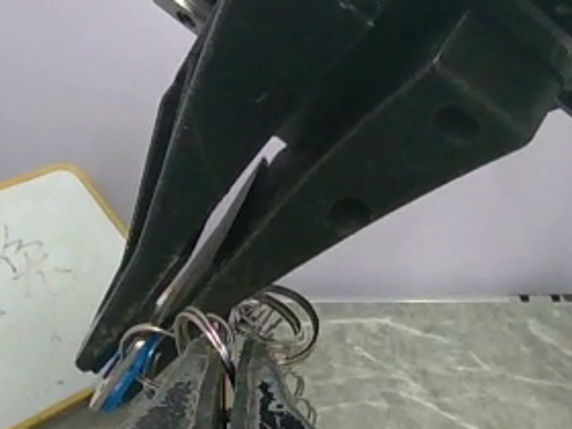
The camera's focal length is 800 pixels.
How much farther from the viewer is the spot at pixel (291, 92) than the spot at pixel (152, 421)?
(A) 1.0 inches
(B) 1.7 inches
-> B
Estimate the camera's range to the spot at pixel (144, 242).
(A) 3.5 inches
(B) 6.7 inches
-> B
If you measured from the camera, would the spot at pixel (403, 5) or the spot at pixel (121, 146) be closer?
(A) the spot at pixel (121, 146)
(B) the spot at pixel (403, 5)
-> B
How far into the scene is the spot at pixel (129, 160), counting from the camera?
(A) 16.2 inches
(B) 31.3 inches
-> B
